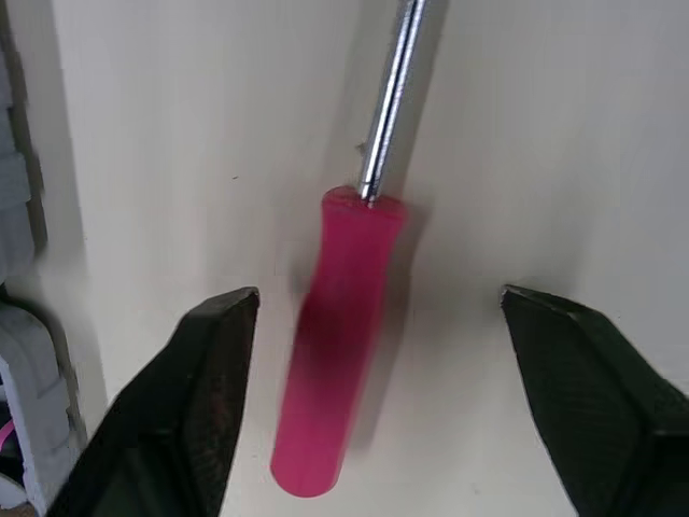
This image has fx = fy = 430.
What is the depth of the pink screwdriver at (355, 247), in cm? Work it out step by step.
True size ≈ 1.5 cm
Edges: (322, 240), (389, 254)
Size in pixels = √((389 - 322)² + (254 - 240)²) = 68 px
Depth = focal length × true size / size in pixels = 430 × 1.5 / 68 = 9.5 cm
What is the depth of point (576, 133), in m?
0.08
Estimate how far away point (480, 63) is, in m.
0.08
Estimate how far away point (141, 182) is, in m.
0.11
